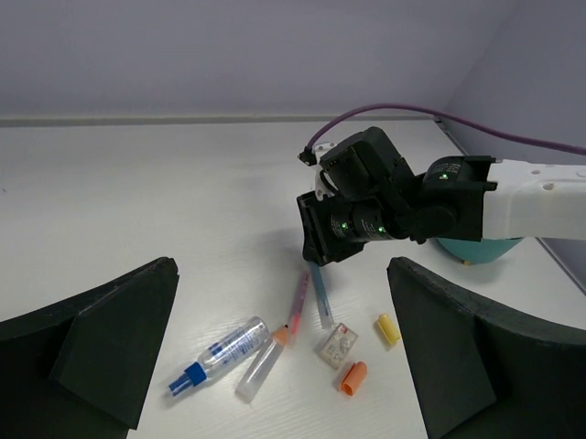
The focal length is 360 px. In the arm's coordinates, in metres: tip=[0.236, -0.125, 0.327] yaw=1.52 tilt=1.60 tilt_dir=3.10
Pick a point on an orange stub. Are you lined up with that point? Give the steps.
Orange stub: pixel (354, 377)
Where the gripper would land if it went straight down: (215, 425)
Offset right in the image: about 0.160 m
Offset up in the image: about 0.058 m
Image right, in the arm's axes = (cos(yaw), sin(yaw)) = (cos(1.52), sin(1.52)) = (0.051, 0.999)
Image up, in the arm's axes = (-sin(yaw), cos(yaw)) = (-0.999, 0.051)
Move = offset right * image right + offset up * image up = 0.160 * (0.051, 0.999) + 0.058 * (-0.999, 0.051) = (-0.050, 0.163) m
Target = tip + move = (0.236, -0.125) + (-0.050, 0.163) = (0.186, 0.038) m
Length of the move = sqrt((-0.050)^2 + 0.163^2) = 0.170 m
Lined up (within 0.02 m)? 0.170 >= 0.02, so no
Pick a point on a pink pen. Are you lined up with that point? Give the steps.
Pink pen: pixel (304, 281)
Where the gripper would land if it went straight down: (215, 425)
Offset right in the image: about 0.101 m
Offset up in the image: about 0.193 m
Image right, in the arm's axes = (cos(yaw), sin(yaw)) = (cos(1.52), sin(1.52)) = (0.051, 0.999)
Image up, in the arm's axes = (-sin(yaw), cos(yaw)) = (-0.999, 0.051)
Move = offset right * image right + offset up * image up = 0.101 * (0.051, 0.999) + 0.193 * (-0.999, 0.051) = (-0.188, 0.111) m
Target = tip + move = (0.236, -0.125) + (-0.188, 0.111) = (0.048, -0.014) m
Length of the move = sqrt((-0.188)^2 + 0.111^2) = 0.218 m
Lined up (within 0.02 m)? 0.218 >= 0.02, so no
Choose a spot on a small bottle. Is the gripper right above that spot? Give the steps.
Small bottle: pixel (234, 347)
Where the gripper would land if it went straight down: (215, 425)
Offset right in the image: about 0.010 m
Offset up in the image: about 0.080 m
Image right, in the arm's axes = (cos(yaw), sin(yaw)) = (cos(1.52), sin(1.52)) = (0.051, 0.999)
Image up, in the arm's axes = (-sin(yaw), cos(yaw)) = (-0.999, 0.051)
Move = offset right * image right + offset up * image up = 0.010 * (0.051, 0.999) + 0.080 * (-0.999, 0.051) = (-0.079, 0.014) m
Target = tip + move = (0.236, -0.125) + (-0.079, 0.014) = (0.157, -0.111) m
Length of the move = sqrt((-0.079)^2 + 0.014^2) = 0.080 m
Lined up (within 0.02 m)? 0.080 >= 0.02, so no
